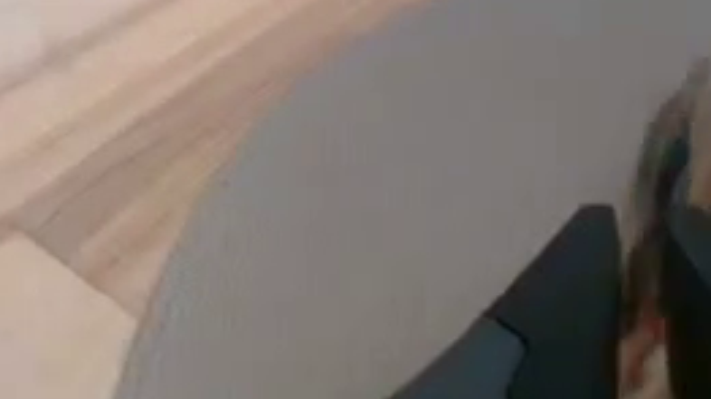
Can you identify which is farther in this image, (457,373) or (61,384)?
(61,384)

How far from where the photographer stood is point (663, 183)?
0.824 feet

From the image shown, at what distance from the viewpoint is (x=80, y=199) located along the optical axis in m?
0.208

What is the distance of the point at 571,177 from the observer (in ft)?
0.798

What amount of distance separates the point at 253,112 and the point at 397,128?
3.7 cm

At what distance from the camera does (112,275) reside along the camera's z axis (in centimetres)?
20.0

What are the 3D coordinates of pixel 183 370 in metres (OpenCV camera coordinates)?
(-0.032, 0.033, 0.191)

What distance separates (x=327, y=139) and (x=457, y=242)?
42 mm

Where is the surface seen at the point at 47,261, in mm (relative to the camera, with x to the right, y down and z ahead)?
(-60, 12, 199)

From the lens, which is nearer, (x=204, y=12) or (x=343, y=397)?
(x=343, y=397)

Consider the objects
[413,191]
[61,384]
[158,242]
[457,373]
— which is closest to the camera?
[457,373]

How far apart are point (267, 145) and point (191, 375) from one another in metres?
0.060

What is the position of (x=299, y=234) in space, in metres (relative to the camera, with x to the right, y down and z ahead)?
(-0.012, 0.008, 0.214)

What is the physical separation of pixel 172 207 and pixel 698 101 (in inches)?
6.61

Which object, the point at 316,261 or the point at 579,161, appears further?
the point at 579,161

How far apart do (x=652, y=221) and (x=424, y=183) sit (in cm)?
6.7

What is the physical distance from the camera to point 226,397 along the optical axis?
19.0 centimetres

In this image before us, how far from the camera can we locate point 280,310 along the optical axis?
0.665 feet

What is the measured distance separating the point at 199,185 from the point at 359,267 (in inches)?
1.61

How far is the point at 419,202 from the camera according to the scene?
8.92 inches

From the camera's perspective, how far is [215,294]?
0.661 feet

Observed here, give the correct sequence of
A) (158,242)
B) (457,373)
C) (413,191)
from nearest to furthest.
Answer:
(457,373), (158,242), (413,191)

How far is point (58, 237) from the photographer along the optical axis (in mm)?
202
